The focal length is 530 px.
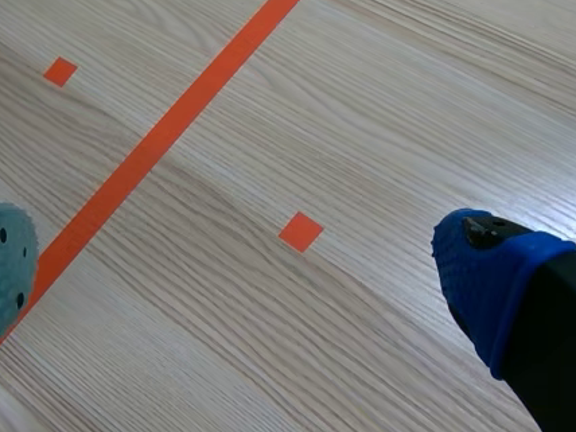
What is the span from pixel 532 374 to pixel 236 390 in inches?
8.74

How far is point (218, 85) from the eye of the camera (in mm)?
361

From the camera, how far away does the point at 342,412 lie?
276 mm

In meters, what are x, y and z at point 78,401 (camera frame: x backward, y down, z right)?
(-0.293, 0.104, -0.118)

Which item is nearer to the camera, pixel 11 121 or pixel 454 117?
pixel 454 117

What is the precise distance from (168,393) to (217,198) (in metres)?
0.118

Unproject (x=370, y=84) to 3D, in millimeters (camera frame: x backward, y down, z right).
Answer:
(-348, -87, 55)

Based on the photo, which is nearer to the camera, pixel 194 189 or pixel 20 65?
pixel 194 189

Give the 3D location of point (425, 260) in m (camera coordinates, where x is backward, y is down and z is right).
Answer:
(-0.302, 0.025, 0.079)

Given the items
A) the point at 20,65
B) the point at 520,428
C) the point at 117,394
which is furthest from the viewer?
the point at 20,65

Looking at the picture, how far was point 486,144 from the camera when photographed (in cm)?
32.3

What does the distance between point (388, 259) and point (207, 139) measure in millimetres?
140

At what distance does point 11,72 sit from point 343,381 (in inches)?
12.77

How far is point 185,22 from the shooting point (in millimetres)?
386

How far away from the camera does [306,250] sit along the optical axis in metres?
0.311

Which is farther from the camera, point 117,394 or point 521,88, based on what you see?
point 521,88

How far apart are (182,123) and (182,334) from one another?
14.1 cm

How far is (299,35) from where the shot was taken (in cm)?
36.9

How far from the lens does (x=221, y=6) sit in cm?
38.7

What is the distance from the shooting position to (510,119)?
0.328 meters

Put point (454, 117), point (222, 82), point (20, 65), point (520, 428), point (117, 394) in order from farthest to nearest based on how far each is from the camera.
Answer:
point (20, 65), point (222, 82), point (454, 117), point (117, 394), point (520, 428)

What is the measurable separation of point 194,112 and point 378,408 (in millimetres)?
219

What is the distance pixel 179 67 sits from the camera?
0.371 metres
